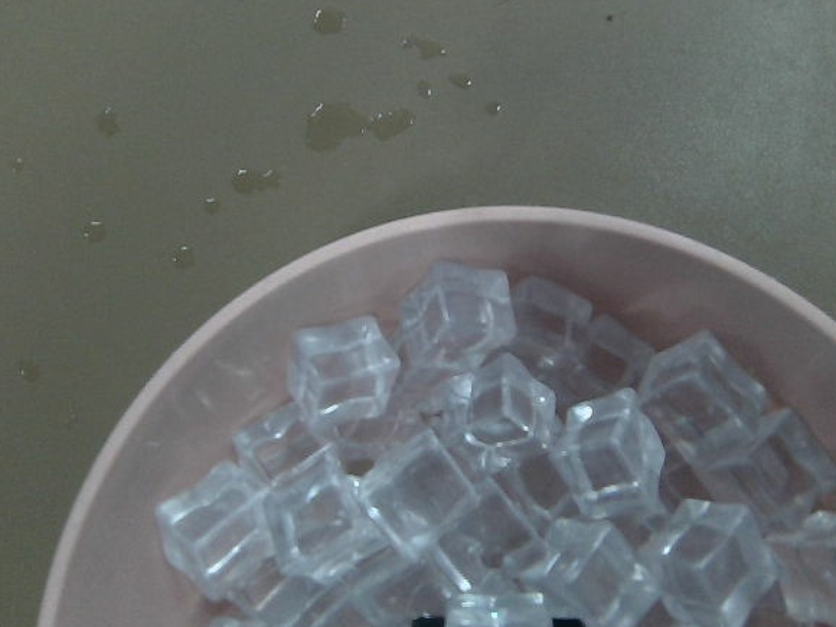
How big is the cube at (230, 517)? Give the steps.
Actual size ≈ 3.0 cm
Edges: (173, 564), (265, 490)
Size in pixels = sqrt((265 - 173)^2 + (564 - 490)^2) = 118 px
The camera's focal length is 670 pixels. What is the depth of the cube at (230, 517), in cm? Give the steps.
Distance = focal length * actual size / size in pixels = 670 * 3.0 / 118 = 17.0 cm
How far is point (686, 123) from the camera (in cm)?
24.8
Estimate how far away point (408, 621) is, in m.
0.165
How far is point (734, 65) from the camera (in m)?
0.250
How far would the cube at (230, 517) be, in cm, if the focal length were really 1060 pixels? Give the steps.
Distance = focal length * actual size / size in pixels = 1060 * 3.0 / 118 = 26.9 cm
